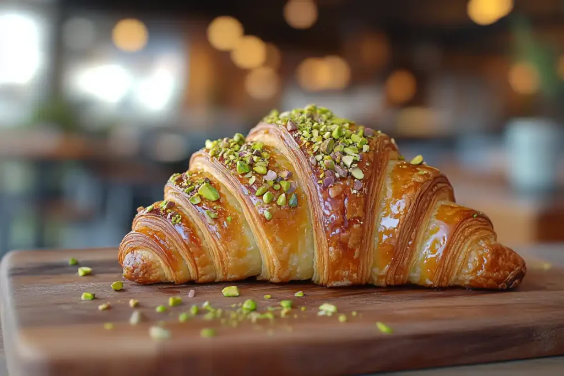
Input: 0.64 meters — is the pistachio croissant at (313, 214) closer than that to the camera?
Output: yep
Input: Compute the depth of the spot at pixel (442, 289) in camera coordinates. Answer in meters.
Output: 0.325 meters
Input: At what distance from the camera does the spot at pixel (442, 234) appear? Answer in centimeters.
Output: 32.5 centimeters
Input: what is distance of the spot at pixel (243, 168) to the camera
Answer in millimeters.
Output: 327 millimeters
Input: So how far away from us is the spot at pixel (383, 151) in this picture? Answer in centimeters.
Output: 33.4 centimeters
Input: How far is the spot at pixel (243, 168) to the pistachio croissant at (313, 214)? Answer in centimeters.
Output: 3.3 centimeters
